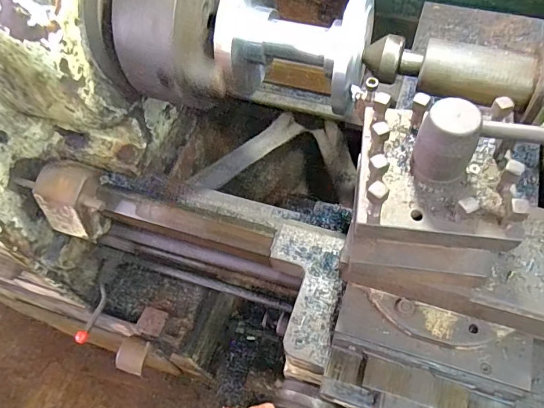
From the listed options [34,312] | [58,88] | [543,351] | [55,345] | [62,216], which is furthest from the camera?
[55,345]

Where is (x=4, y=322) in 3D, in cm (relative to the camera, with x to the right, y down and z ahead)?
(-94.7, 42.0, 161.1)

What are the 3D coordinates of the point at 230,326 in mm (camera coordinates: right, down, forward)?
(-126, 375, 1350)

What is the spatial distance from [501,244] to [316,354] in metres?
0.279

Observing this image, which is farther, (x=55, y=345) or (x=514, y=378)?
(x=55, y=345)

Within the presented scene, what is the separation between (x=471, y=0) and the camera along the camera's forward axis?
179.0 centimetres

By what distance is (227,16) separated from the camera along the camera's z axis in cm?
52.3

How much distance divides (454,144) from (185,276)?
2.466 feet

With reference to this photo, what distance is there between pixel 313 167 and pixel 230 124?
235 mm

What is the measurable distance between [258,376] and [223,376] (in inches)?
4.29

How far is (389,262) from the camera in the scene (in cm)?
44.2

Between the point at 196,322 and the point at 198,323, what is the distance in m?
0.010

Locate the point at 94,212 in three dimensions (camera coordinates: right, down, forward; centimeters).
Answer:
(-29.9, 1.4, 75.7)

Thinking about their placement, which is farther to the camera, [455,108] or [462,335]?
[462,335]

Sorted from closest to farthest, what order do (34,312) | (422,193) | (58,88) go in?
(422,193), (58,88), (34,312)

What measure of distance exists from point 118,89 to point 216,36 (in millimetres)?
202

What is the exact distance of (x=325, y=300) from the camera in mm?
582

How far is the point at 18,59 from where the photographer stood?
1.812 ft

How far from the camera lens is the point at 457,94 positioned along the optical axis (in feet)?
1.669

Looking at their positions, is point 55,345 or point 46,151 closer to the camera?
point 46,151

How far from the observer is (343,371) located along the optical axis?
530 millimetres

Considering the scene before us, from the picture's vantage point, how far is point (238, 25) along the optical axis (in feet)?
1.745

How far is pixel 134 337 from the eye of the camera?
986mm
